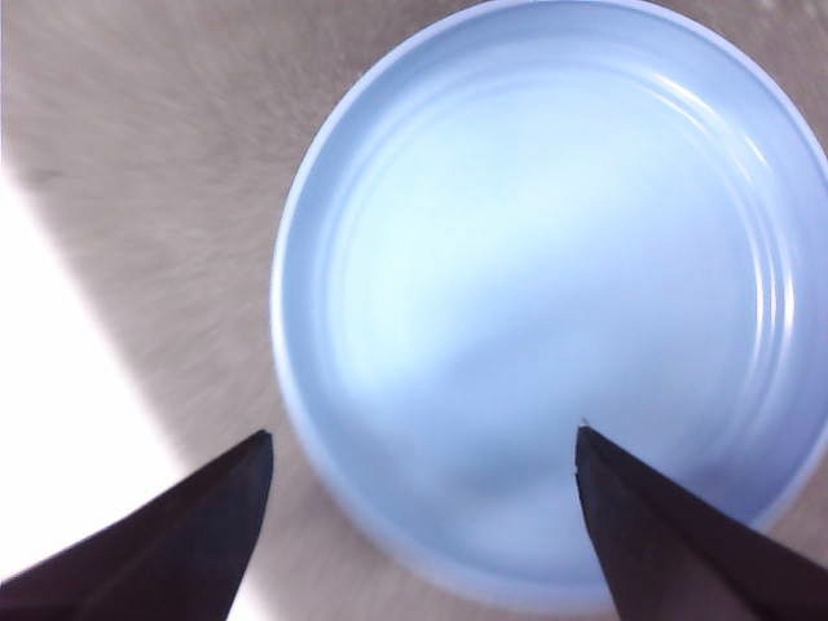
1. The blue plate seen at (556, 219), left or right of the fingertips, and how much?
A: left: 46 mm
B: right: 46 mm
B: right: 46 mm
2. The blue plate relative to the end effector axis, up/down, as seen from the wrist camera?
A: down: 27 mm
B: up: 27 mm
B: up: 27 mm
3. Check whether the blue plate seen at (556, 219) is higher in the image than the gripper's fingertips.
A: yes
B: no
A: yes
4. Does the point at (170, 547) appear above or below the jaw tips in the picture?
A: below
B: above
A: below
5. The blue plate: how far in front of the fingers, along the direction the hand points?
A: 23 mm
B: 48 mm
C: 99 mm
C: 99 mm
